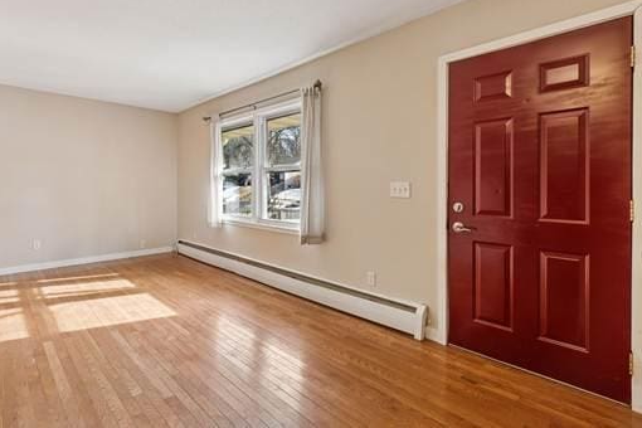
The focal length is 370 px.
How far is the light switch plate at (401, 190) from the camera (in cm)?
298.4
